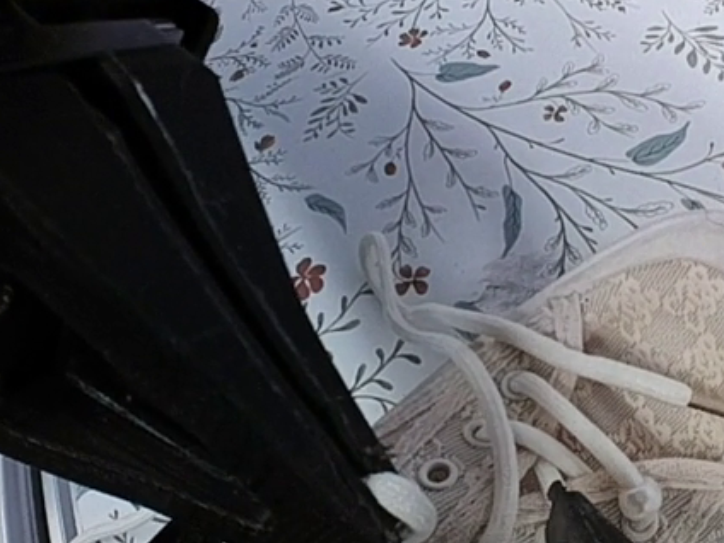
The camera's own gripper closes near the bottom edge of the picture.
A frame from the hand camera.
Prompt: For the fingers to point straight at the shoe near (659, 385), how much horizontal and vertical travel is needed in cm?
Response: Roughly 6.6cm to the right and 0.1cm up.

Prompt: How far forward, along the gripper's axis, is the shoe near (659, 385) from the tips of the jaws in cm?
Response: About 3.4cm.

